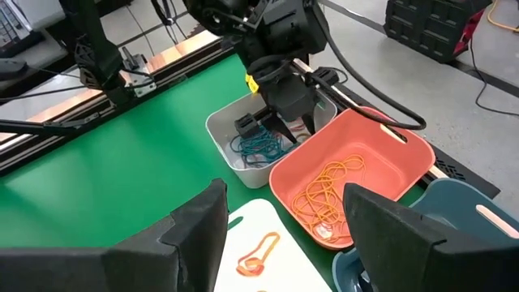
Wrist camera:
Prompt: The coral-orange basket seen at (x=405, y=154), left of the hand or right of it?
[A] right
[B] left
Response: A

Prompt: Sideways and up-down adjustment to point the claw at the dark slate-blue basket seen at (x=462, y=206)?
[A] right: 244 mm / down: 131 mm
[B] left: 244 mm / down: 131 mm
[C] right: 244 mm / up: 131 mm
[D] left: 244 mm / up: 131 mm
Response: A

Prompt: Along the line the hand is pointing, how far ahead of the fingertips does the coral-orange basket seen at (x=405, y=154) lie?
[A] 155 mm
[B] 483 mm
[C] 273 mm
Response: C

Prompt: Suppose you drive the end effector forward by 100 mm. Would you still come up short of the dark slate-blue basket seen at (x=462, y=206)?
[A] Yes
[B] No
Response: A

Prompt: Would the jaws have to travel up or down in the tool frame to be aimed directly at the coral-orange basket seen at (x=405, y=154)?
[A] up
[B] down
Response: B

